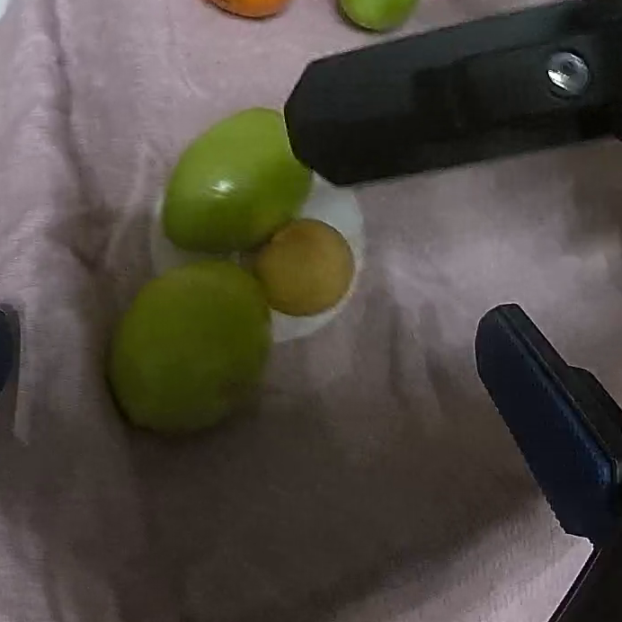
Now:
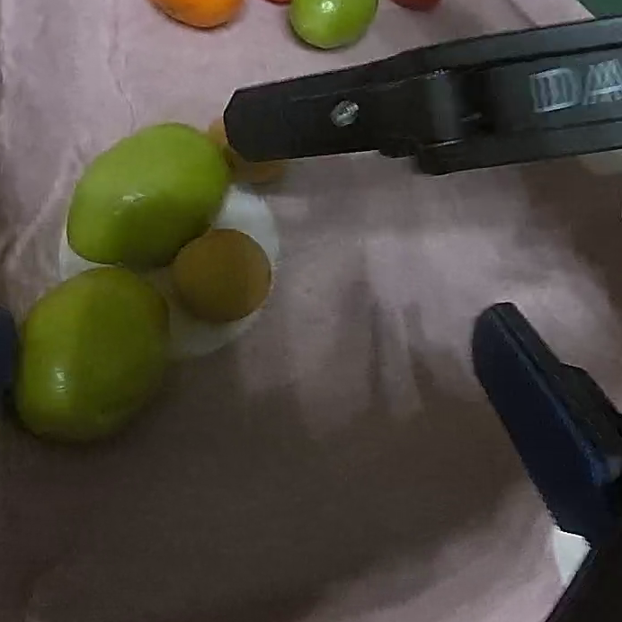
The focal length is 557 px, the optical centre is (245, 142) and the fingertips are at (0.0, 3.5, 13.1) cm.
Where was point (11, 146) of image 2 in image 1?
[88, 145]
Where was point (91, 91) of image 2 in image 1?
[155, 86]
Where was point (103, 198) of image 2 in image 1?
[196, 187]
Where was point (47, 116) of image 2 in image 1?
[117, 114]
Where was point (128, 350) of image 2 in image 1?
[229, 338]
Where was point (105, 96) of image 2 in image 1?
[171, 90]
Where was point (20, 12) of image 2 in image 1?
[76, 12]
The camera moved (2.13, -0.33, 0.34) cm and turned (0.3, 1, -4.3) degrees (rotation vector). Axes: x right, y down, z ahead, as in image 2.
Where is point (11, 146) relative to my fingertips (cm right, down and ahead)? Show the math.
Match in image 1: (88, 145)
Lens distortion: too large to triangulate
Depth ≈ 15.7 cm
Right of the camera ≈ -7.0 cm
Down from the camera ≈ 0.1 cm
From the fingertips = (right, down, depth) - fingertips = (-7.0, 0.1, 15.7) - (0.0, 3.5, 13.1) = (-7.0, -3.4, 2.6) cm
Between the fingers? no
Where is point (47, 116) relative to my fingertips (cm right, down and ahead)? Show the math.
Match in image 1: (117, 114)
Lens distortion: too large to triangulate
Depth ≈ 17.2 cm
Right of the camera ≈ -6.4 cm
Down from the camera ≈ -0.9 cm
From the fingertips = (right, down, depth) - fingertips = (-6.4, -0.9, 17.2) - (0.0, 3.5, 13.1) = (-6.4, -4.4, 4.1) cm
Between the fingers? no
